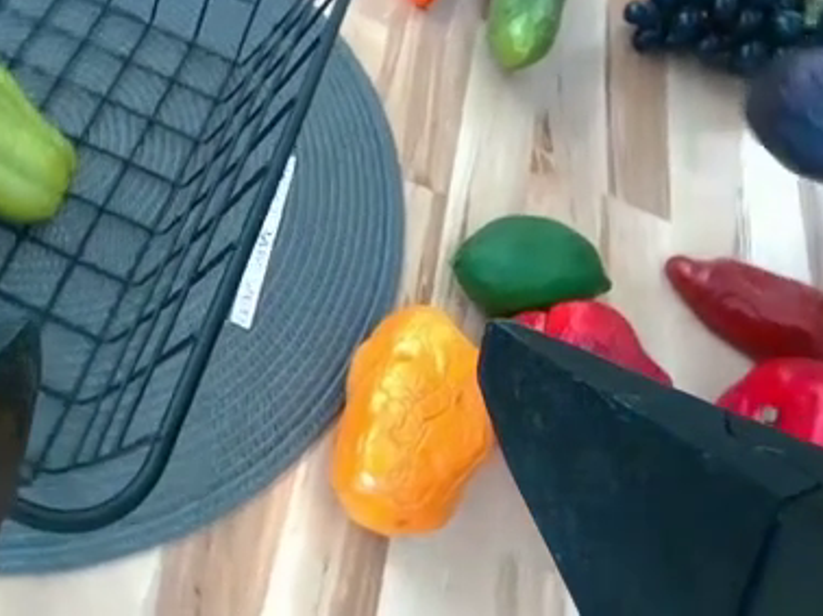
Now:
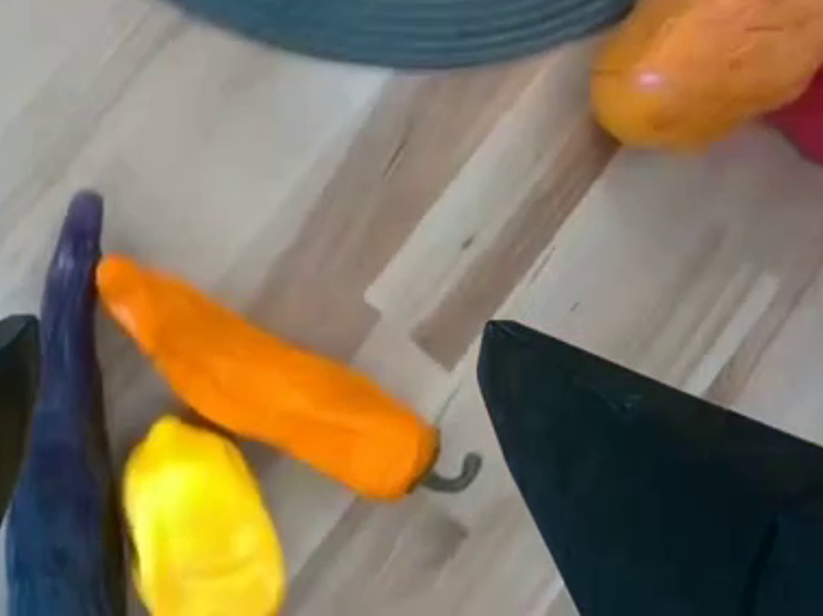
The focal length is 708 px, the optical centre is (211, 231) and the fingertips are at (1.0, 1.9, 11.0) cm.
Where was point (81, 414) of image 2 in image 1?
out of view
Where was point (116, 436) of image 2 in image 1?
out of view
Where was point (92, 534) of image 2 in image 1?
out of view
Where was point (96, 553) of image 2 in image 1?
out of view
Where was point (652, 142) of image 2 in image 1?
[402, 534]
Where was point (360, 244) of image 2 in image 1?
out of view
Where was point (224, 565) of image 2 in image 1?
out of view
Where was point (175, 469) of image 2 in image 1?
out of view
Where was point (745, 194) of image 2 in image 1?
[514, 521]
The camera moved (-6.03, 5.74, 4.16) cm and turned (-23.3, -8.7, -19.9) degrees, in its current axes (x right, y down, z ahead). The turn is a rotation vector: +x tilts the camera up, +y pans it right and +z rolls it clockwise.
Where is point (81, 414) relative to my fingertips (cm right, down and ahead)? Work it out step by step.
In image 1: out of view, so can't triangulate
Depth by eye ~ 21.9 cm
Right of the camera = (x - centre x) * depth / focal length = (81 - 211) * 21.9 / 708 = -4.0 cm
Down from the camera = (y - centre y) * depth / focal length = (414 - 231) * 21.9 / 708 = 5.7 cm
From the fingertips = (right, down, depth) - fingertips = (-4.0, 5.7, 21.9) - (1.0, 1.9, 11.0) = (-5.0, 3.8, 10.9) cm
Would closing now pinch that exact spot? no
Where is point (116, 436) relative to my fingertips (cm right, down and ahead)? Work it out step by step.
In image 1: out of view, so can't triangulate
Depth by eye ~ 23.7 cm
Right of the camera = (x - centre x) * depth / focal length = (116 - 211) * 23.7 / 708 = -3.2 cm
Down from the camera = (y - centre y) * depth / focal length = (436 - 231) * 23.7 / 708 = 6.9 cm
From the fingertips = (right, down, depth) - fingertips = (-3.2, 6.9, 23.7) - (1.0, 1.9, 11.0) = (-4.2, 5.0, 12.7) cm
Would closing now pinch that exact spot? no
